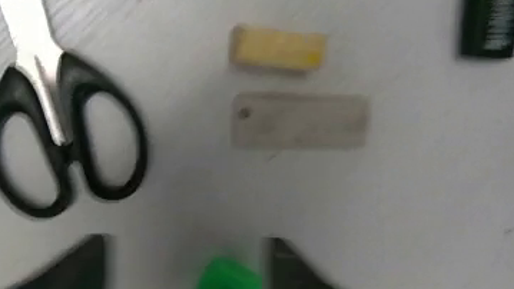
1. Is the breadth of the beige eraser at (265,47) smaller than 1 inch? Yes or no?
Yes
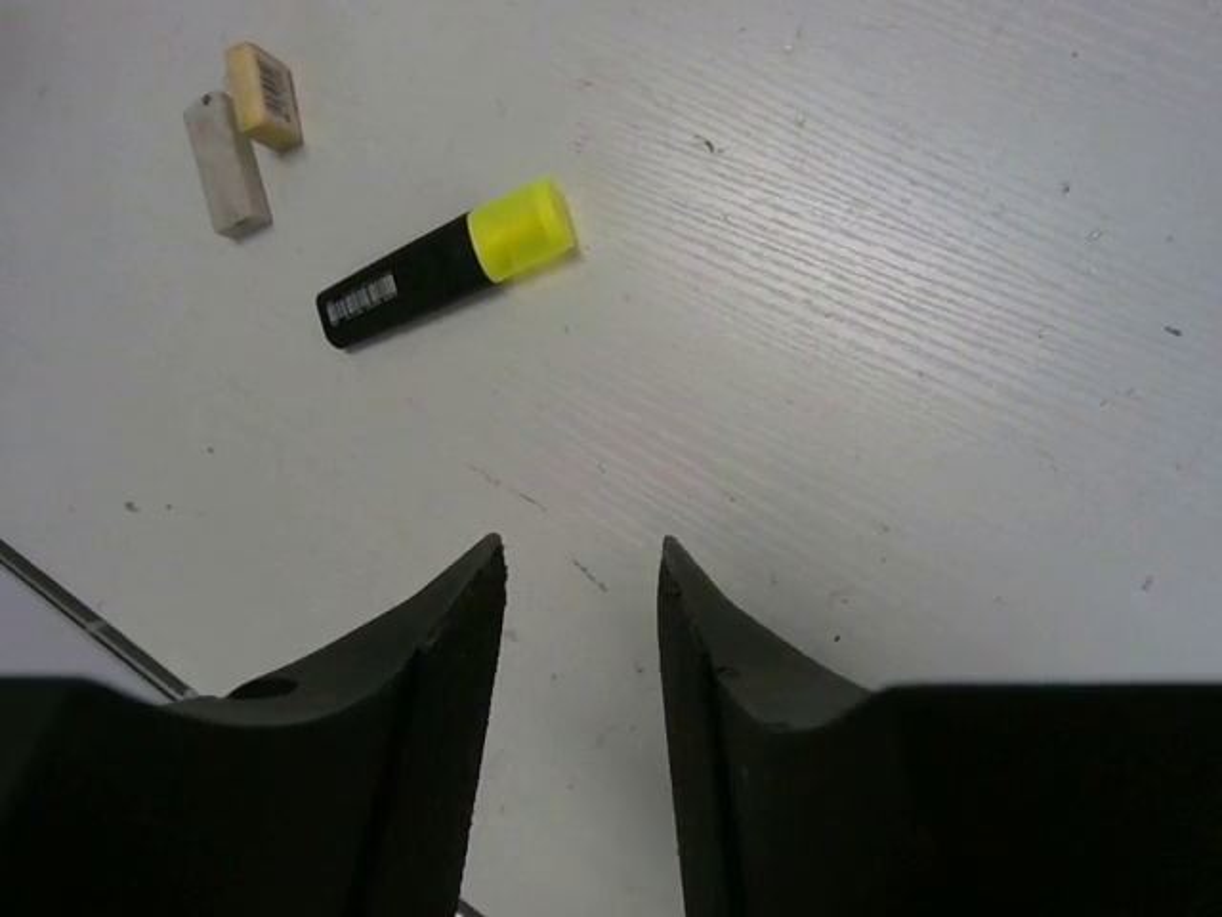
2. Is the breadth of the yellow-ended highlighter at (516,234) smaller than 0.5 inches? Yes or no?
No
